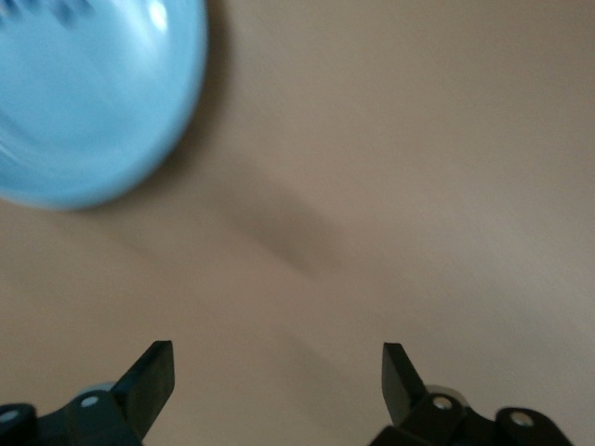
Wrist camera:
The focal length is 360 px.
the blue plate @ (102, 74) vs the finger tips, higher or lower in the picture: higher
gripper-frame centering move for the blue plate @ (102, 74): left by 10.9 centimeters, then up by 14.9 centimeters
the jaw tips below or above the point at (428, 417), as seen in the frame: above
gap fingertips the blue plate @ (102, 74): 19.6 centimeters
